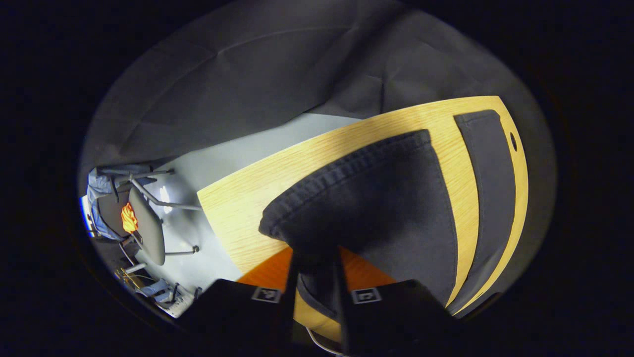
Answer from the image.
What's the camera's distance to point [360, 201] (mm)? Answer: ~135 mm
how far away is point [305, 100] from the camera in this shot
Use mm. Answer: ~631 mm
Camera-to-point [221, 176] range (mm)? Answer: ~909 mm
Say the depth of point [395, 204]. Use mm. Answer: ~137 mm
